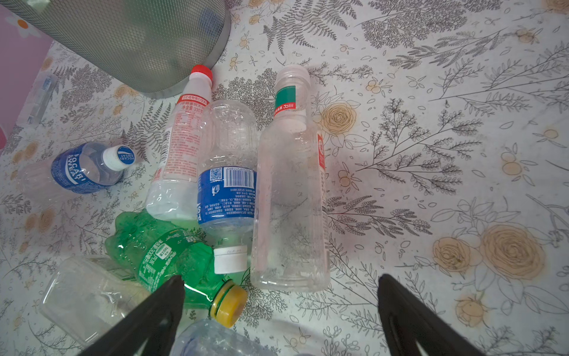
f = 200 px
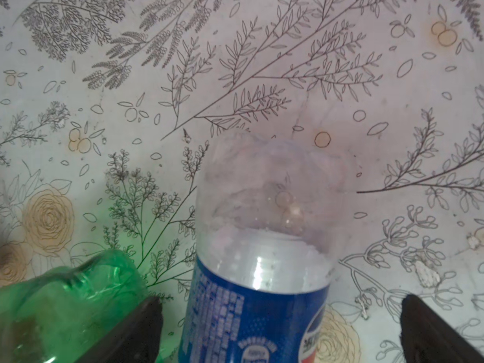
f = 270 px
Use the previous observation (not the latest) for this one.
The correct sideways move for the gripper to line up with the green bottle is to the left.
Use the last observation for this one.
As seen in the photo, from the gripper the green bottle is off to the left.
